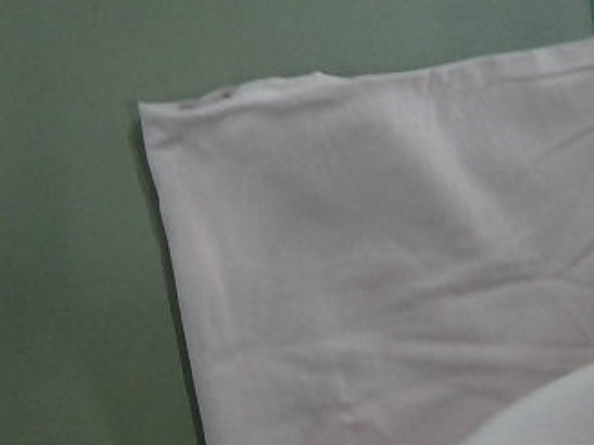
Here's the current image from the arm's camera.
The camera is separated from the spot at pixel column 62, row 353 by 33.9 cm.
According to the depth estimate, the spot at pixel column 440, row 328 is 34.8 cm from the camera.
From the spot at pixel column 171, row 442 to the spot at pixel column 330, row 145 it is 13.7 cm.
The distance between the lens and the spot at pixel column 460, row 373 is 34.5 cm.
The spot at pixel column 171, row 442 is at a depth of 33.5 cm.
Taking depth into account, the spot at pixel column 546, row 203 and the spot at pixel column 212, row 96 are 15.0 cm apart.
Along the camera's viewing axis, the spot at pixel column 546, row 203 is 36.0 cm out.
